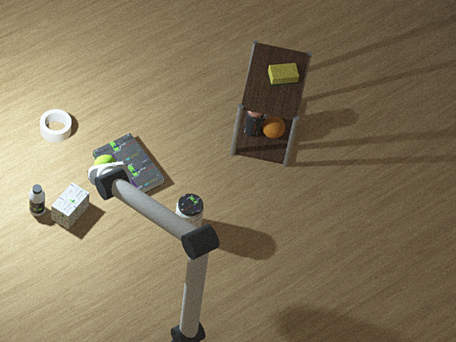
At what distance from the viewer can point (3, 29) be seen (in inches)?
208.84

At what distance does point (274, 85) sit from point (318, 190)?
39.4cm

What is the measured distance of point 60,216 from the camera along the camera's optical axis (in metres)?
4.826

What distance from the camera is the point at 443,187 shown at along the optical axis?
200.99 inches

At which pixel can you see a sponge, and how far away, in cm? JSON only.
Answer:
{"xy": [283, 74], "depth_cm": 492.4}

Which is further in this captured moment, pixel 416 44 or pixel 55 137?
pixel 416 44

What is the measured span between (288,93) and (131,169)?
0.576m

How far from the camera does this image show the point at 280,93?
492.5 centimetres

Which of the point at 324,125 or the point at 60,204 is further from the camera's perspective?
the point at 324,125

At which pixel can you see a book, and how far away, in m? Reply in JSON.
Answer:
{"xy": [135, 161], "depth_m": 5.001}

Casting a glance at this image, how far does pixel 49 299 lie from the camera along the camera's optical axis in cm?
470.6

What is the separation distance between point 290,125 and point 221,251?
0.563 m

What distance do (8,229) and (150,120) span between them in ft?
2.128

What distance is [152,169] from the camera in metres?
4.988

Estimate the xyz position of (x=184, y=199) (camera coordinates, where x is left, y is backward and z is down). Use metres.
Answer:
(0.138, -4.805, 0.092)

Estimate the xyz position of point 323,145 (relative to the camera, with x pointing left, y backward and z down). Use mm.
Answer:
(-329, -5155, -87)

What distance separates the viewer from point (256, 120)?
5.045 metres

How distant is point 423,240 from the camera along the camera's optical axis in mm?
4974
